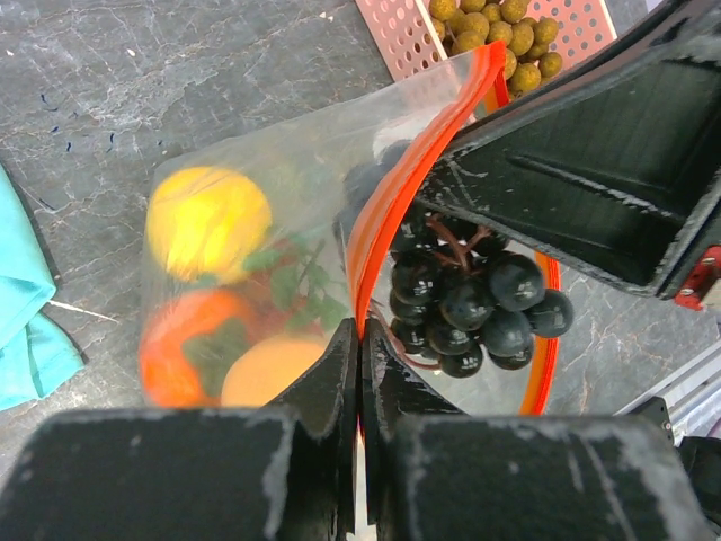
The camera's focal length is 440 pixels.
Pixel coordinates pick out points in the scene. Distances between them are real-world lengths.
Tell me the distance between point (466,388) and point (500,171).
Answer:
0.344 m.
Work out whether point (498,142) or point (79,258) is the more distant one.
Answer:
Point (79,258).
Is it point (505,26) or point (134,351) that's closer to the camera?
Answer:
Point (134,351).
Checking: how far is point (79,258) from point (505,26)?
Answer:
0.384 m.
